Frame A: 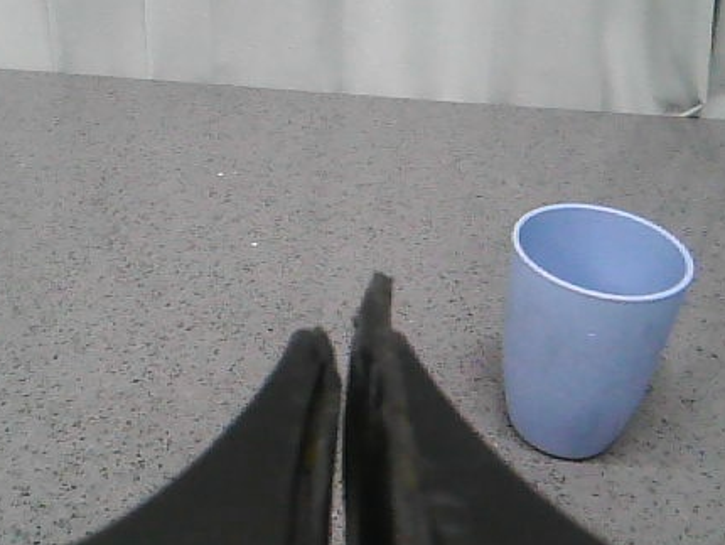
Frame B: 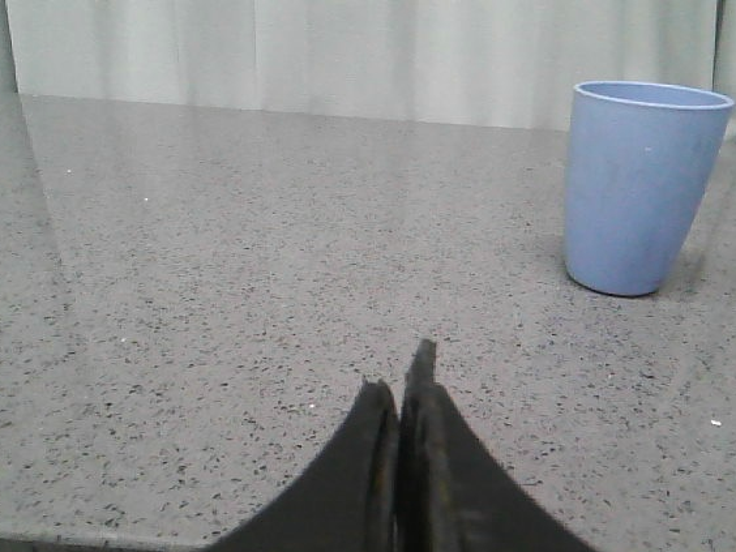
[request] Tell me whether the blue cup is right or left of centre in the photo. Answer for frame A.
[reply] Right
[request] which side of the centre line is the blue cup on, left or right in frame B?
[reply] Right
